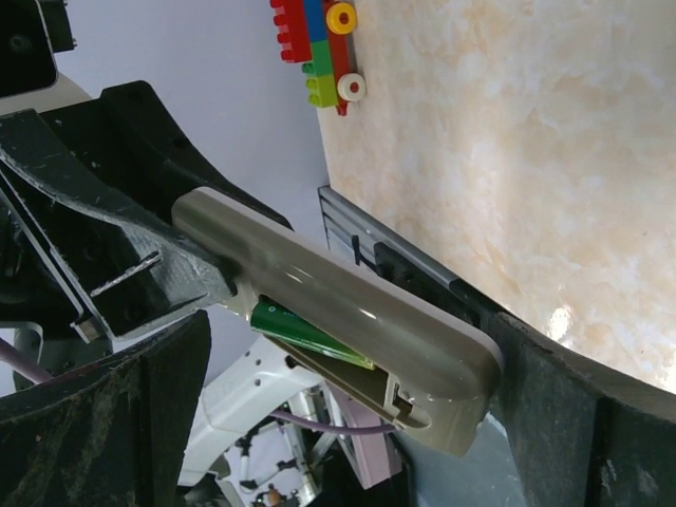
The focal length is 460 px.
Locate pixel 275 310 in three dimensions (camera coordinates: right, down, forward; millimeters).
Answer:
(-20, 18, 148)

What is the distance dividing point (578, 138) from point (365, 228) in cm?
36.8

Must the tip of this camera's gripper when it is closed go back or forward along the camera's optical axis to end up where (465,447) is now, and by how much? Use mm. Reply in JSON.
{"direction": "back", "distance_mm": 19}

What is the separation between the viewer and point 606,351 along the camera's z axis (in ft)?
0.905

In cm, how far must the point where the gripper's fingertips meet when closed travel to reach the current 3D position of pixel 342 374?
1.8

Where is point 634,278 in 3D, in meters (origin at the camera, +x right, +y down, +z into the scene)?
(0.163, 0.014, 0.241)

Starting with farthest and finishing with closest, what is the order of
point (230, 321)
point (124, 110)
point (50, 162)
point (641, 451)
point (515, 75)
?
1. point (230, 321)
2. point (515, 75)
3. point (124, 110)
4. point (50, 162)
5. point (641, 451)

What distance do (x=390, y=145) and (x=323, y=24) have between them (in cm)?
13.2

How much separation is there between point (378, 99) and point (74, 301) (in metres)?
0.342

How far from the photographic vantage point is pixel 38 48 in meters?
0.208

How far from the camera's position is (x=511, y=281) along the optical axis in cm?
34.6

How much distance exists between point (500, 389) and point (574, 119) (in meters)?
0.181

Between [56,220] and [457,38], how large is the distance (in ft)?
0.889

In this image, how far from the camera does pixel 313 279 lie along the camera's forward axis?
0.454 ft

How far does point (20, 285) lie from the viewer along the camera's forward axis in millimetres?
261

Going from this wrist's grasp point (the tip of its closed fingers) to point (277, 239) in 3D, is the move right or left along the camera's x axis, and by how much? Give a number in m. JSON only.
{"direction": "left", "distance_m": 0.023}

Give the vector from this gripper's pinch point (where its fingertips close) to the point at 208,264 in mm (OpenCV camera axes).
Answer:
(-45, -18, 1)

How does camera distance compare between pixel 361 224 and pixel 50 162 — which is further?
pixel 361 224

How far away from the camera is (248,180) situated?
0.695 m

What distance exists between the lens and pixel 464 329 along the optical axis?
123mm

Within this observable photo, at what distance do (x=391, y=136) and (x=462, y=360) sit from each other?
1.206 ft

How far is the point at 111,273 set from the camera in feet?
0.642

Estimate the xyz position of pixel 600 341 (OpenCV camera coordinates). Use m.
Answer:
(0.166, 0.056, 0.278)

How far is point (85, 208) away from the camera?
6.74 inches

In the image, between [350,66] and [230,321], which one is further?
[230,321]

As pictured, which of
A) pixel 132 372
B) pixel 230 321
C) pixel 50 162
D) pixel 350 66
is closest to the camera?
pixel 132 372

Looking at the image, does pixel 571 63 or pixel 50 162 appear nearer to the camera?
pixel 50 162
